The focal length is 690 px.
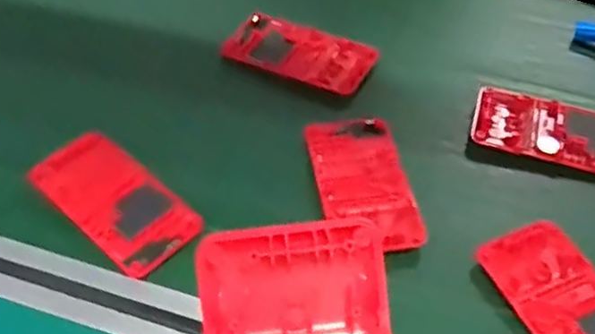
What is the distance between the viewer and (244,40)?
0.59m

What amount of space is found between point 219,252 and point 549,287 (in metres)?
0.27

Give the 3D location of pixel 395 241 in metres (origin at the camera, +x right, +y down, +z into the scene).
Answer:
(0.062, 0.047, 0.434)

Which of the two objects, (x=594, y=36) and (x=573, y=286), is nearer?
(x=573, y=286)

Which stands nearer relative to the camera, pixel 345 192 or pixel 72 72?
pixel 345 192

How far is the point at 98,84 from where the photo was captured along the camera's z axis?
2.936 feet

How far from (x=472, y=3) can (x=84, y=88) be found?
509mm

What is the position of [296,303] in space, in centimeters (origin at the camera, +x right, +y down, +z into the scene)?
(0.0, 4.7, 23.5)

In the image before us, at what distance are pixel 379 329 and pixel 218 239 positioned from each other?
0.205ft

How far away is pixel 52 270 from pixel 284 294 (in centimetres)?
37.7

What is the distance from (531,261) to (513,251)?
1.2 cm

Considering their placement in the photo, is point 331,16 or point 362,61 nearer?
point 362,61

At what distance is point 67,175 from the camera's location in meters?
0.49

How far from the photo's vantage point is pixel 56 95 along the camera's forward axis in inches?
32.94

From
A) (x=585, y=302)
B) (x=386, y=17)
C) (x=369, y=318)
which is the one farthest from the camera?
(x=386, y=17)

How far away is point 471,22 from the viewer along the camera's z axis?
2.935 ft

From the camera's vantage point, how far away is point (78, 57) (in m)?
0.85

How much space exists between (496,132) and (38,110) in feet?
1.80

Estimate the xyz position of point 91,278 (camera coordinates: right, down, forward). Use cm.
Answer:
(-17.0, 9.1, 56.0)

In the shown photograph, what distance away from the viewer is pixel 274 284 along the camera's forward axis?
9.17 inches

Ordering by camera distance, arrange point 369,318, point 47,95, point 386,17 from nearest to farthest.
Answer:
point 369,318, point 47,95, point 386,17

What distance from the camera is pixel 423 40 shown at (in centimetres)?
92.4

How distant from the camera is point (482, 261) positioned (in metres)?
0.43
